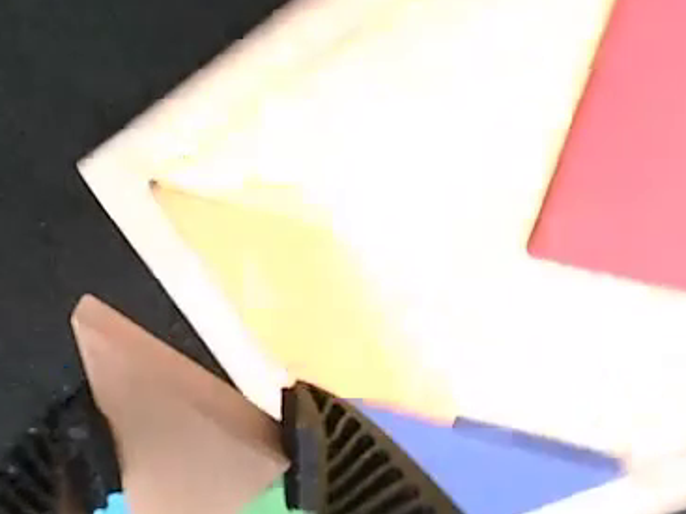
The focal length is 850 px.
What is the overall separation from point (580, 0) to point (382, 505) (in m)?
0.09

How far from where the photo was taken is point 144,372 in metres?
0.12

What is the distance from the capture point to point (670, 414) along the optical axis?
0.19 metres

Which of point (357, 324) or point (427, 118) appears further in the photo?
point (357, 324)

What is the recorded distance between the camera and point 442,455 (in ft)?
0.64

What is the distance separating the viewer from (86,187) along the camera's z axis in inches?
6.66

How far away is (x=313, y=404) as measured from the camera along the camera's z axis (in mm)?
127

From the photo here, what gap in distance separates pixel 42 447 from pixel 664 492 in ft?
0.49

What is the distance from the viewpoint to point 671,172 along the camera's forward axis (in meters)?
0.17

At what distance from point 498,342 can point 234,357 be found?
0.06 m

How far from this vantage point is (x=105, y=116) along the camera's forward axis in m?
0.16

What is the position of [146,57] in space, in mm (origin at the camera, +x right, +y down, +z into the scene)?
(-37, -38, 158)

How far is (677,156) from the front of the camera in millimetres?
164

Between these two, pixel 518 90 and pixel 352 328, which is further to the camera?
pixel 352 328

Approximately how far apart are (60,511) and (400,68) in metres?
0.10

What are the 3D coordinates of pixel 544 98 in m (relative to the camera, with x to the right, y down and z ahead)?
(0.036, -0.028, 0.160)

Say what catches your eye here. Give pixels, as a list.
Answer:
- tan triangle (178, 477)
